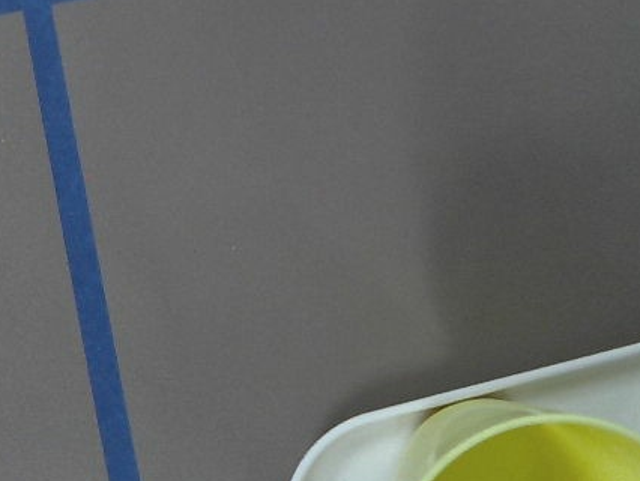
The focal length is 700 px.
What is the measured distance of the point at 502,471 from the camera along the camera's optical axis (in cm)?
23.2

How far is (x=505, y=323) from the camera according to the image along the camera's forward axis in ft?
0.784

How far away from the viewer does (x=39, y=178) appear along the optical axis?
0.244 metres

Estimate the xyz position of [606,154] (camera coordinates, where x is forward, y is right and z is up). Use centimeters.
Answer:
(24.2, 10.1, 3.0)

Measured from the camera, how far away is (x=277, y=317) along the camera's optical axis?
0.789 ft

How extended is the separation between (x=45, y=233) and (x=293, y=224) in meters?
0.085

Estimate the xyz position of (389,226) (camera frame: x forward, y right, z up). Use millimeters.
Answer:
(242, 24, 5)

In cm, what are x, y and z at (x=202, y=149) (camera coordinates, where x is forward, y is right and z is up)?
(24.4, -4.1, 3.2)

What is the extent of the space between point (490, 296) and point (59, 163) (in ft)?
0.511

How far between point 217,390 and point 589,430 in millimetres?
119

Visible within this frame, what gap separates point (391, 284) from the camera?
0.789ft

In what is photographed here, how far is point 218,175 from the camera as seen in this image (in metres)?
0.243

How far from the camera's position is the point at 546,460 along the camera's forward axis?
0.228 m

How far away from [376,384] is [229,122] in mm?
103

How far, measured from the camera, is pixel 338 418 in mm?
239

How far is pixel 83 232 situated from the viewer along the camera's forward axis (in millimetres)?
243

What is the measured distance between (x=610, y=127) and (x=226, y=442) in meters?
0.172

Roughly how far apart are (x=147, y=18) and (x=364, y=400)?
15.3 centimetres
